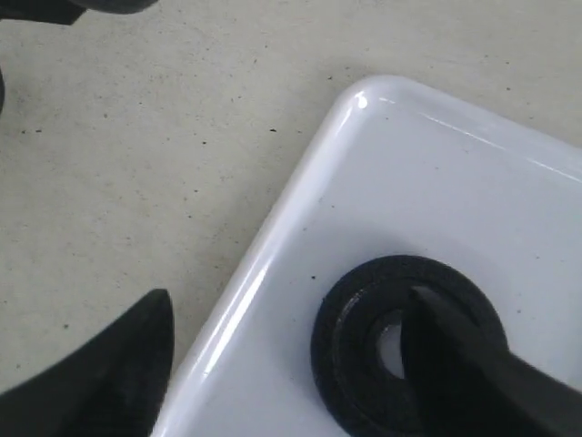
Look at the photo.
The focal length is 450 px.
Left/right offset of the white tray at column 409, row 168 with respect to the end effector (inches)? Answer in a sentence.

The lateral offset of the white tray at column 409, row 168 from the gripper fingertips is 2.8 inches right.

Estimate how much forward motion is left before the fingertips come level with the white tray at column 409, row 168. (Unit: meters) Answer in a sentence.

For the fingertips to be even with the white tray at column 409, row 168, the arm must advance 0.145 meters.

